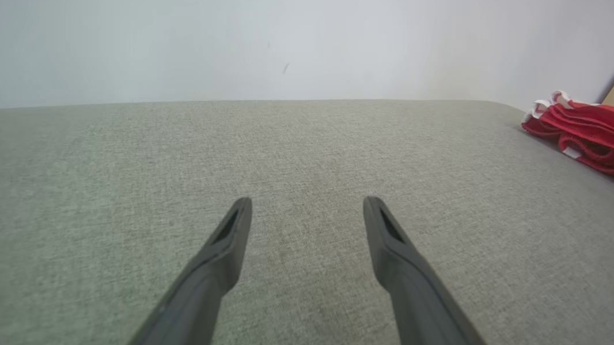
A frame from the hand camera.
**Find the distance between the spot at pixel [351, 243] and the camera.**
5.8 inches

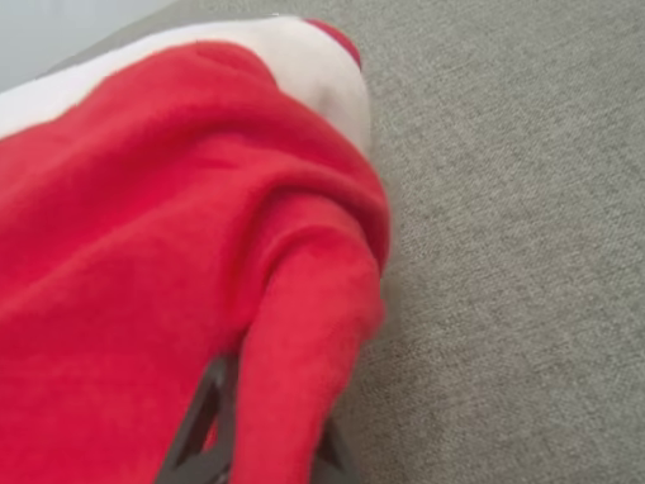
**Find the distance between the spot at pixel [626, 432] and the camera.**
4.7 inches

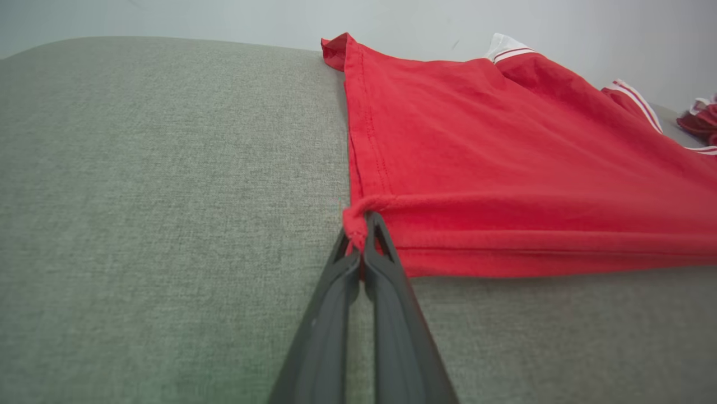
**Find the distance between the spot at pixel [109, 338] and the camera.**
3.8 inches

